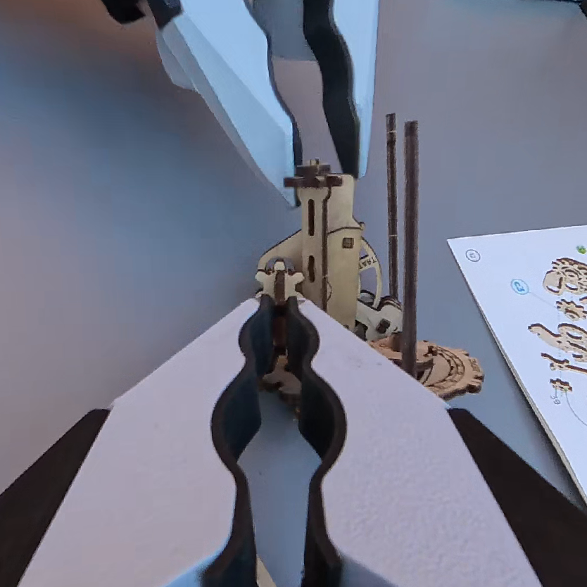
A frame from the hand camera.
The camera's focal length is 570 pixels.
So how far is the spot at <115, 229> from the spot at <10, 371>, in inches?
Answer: 2.6 inches
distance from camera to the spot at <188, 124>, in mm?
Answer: 255 millimeters
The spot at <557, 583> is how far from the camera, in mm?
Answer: 65 millimeters
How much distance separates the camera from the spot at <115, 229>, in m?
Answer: 0.216 meters
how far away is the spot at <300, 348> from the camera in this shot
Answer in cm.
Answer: 12.0 centimeters
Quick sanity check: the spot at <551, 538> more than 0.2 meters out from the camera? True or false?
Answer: false
